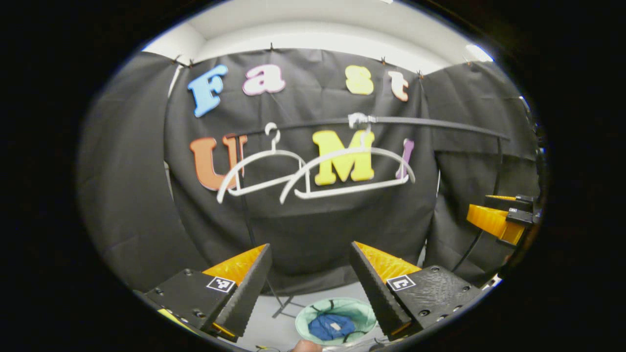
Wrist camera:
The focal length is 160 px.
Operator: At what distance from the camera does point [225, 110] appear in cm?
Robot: 60.4 cm.
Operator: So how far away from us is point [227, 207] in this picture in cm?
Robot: 67.8 cm.
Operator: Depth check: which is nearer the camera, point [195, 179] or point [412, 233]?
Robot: Point [195, 179].
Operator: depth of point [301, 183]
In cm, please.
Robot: 75.4 cm.
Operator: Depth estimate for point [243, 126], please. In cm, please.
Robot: 64.7 cm.
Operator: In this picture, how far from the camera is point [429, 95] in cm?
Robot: 67.4 cm.
